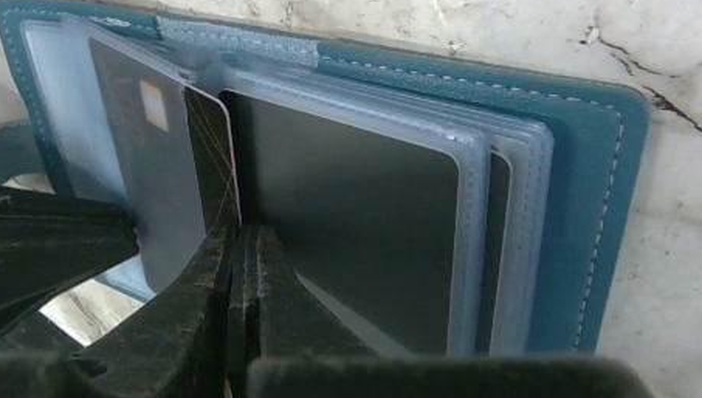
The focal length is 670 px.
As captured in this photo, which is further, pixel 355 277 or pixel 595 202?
pixel 355 277

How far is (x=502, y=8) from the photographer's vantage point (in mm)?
111

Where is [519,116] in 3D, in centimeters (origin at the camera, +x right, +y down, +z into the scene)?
(2.8, -1.4, 11.7)

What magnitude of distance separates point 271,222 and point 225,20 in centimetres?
4.5

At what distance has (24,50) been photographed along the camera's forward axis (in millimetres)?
172

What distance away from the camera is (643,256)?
4.82 inches

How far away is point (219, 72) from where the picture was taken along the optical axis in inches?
5.39

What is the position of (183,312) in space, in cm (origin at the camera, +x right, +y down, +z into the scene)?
(-2.3, 1.6, 9.3)

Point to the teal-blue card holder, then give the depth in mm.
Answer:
[589,181], 116 mm

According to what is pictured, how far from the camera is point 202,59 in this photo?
5.56 inches

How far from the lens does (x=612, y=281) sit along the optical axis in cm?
12.5

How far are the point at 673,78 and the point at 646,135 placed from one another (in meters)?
0.010

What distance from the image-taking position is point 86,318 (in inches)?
10.09

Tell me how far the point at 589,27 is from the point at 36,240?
13.8cm

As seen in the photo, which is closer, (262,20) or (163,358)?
(163,358)

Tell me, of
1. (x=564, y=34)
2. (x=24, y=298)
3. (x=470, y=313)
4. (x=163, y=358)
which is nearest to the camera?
(x=163, y=358)

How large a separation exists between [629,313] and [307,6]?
0.083m

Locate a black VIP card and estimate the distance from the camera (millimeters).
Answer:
(161, 174), 165 millimeters

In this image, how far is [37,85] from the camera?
178 millimetres
